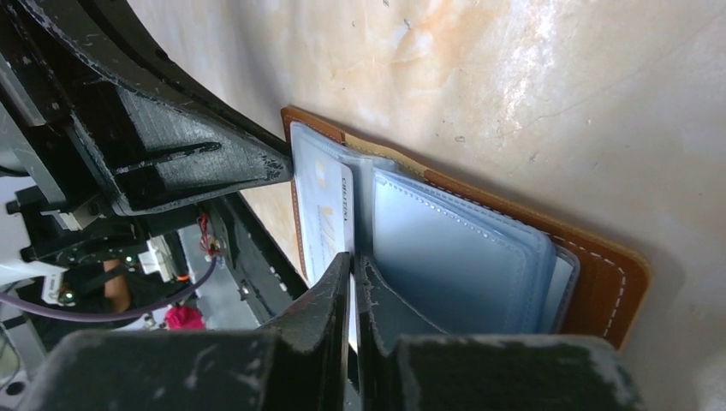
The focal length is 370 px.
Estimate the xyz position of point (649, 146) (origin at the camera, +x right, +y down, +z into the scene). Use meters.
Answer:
(0.051, -0.011, 0.066)

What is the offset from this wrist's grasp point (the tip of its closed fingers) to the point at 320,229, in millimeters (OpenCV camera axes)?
(-16, -10, 25)

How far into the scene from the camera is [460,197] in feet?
0.326

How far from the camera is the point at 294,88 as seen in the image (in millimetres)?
170

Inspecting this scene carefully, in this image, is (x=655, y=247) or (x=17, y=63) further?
(x=17, y=63)

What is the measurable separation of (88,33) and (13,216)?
26.4 cm

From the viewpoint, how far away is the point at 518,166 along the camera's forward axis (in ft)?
0.291

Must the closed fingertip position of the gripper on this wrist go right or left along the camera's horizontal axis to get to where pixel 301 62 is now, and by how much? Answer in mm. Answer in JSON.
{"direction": "left", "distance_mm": 22}

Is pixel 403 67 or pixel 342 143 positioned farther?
pixel 342 143

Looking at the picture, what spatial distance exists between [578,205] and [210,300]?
72.4 cm

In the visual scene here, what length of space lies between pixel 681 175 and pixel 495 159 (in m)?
0.038

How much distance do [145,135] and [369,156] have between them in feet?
0.366

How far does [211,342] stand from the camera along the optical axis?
33mm

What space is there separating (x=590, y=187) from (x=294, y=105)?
0.134 m

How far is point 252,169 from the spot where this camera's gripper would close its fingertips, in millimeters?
68

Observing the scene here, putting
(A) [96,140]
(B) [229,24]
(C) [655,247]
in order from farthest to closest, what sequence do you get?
1. (B) [229,24]
2. (A) [96,140]
3. (C) [655,247]

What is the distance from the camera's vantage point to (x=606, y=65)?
67 millimetres

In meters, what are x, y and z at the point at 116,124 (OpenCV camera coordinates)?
(-0.112, -0.038, 0.165)

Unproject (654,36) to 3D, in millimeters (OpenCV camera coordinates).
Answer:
(48, -28, 60)

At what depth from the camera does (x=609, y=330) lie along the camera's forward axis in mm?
79

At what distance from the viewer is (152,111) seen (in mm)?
163

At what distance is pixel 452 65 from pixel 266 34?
0.383 ft

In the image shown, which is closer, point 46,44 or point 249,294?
point 46,44

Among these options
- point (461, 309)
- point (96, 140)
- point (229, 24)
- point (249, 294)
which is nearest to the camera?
point (461, 309)

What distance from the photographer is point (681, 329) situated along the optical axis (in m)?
0.071

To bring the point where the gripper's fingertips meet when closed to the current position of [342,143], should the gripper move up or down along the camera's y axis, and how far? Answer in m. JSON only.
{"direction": "up", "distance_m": 0.046}

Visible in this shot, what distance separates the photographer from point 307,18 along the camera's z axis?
0.143m
